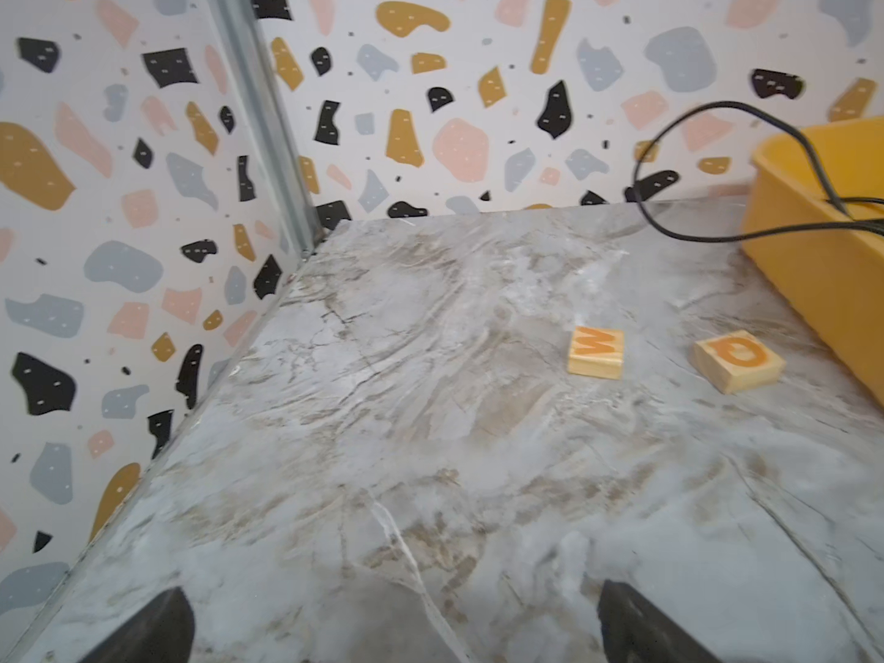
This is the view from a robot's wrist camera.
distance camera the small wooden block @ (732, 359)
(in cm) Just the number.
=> 22.6
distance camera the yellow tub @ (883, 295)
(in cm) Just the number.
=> 19.2
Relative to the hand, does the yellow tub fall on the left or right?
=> right
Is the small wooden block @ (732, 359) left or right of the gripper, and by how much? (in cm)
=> 18.7 to the right
